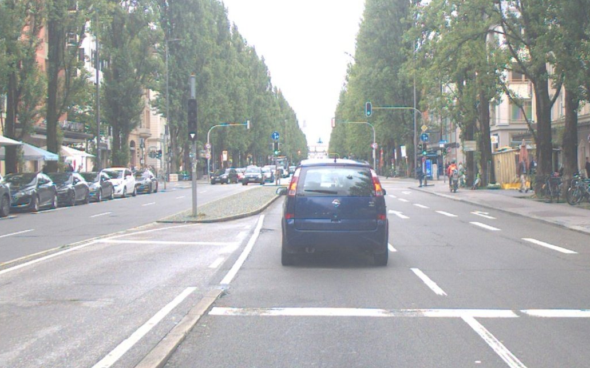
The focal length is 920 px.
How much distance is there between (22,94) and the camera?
4986 cm

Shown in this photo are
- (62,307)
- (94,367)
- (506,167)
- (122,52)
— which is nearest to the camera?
(94,367)

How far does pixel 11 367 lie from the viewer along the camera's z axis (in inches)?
269

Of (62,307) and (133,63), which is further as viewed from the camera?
(133,63)

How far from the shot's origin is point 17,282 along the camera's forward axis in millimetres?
12087

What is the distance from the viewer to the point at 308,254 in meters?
13.7

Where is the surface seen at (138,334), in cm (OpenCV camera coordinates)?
(-136, 126, 820)

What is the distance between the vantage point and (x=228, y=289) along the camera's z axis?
11719mm

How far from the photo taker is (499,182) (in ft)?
179

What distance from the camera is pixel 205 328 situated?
8.76 meters

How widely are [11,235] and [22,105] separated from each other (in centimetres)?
2781

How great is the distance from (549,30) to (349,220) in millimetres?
23056

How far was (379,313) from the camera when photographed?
9.56m

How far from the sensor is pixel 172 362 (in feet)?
23.6

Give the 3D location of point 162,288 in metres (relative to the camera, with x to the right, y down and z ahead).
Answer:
(-1.63, 1.23, 11.55)

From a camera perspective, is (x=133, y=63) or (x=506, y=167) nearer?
(x=506, y=167)

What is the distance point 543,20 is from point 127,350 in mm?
33370

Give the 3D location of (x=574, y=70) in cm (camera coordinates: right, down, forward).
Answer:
(1007, -389, 3274)

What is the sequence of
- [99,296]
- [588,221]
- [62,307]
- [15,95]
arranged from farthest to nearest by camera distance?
[15,95], [588,221], [99,296], [62,307]

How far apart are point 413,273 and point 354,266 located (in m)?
1.07

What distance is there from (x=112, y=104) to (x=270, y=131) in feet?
45.5

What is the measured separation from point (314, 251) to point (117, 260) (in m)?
3.33

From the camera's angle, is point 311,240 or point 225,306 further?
point 311,240
